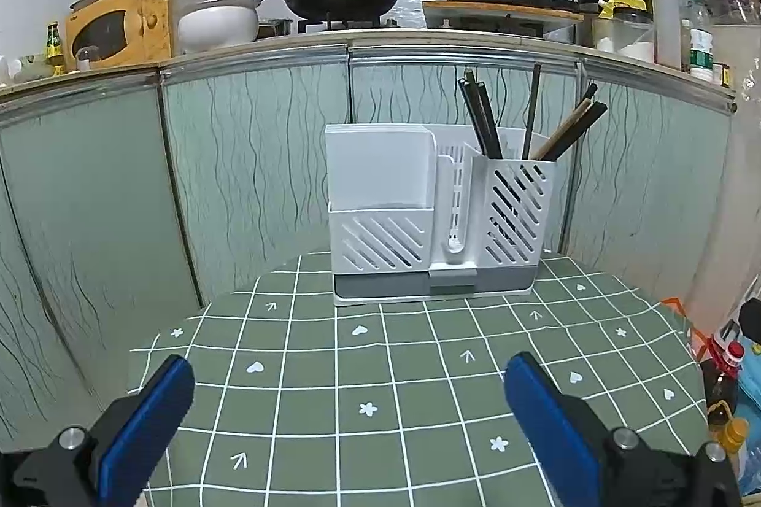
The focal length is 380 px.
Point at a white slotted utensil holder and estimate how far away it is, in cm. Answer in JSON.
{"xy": [427, 218], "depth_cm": 36.9}
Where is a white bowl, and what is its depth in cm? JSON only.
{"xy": [223, 24], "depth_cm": 66.6}
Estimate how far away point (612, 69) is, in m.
0.522
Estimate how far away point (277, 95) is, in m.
0.713
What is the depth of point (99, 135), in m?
0.602
